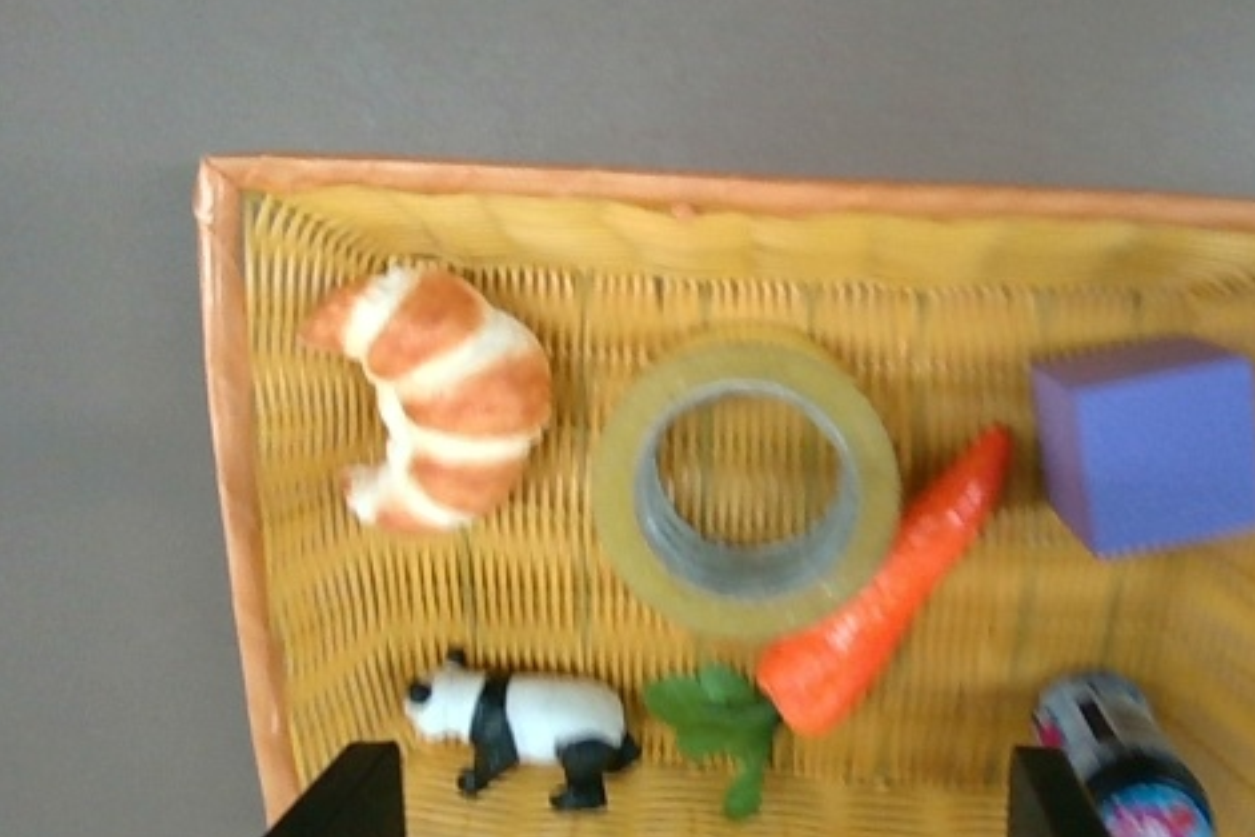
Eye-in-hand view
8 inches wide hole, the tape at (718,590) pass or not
Yes.
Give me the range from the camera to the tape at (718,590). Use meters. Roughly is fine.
0.38 meters.
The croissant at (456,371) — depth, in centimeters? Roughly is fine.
36 centimeters.
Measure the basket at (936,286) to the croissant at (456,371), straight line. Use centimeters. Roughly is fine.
18 centimeters.
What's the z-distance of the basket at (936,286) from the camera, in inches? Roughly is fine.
16 inches.
